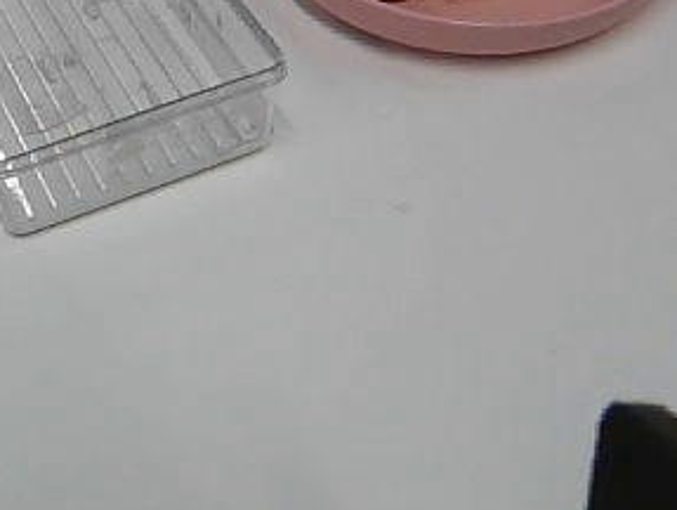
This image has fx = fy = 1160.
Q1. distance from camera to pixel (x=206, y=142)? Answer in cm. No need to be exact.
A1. About 49 centimeters

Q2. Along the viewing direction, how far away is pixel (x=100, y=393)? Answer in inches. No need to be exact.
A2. About 17 inches

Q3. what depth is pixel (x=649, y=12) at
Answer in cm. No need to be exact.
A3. About 58 centimeters

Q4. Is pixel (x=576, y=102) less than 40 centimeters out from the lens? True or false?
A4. False

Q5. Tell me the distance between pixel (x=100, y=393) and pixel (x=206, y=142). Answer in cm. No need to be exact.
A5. About 12 centimeters

